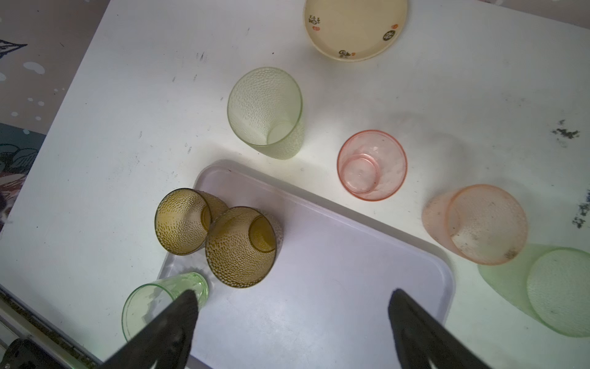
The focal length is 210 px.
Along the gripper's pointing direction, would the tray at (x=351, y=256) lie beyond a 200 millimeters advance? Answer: no
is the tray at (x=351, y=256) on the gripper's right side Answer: yes
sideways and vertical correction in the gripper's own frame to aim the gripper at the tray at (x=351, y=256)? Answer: right: 79 millimeters and down: 127 millimeters
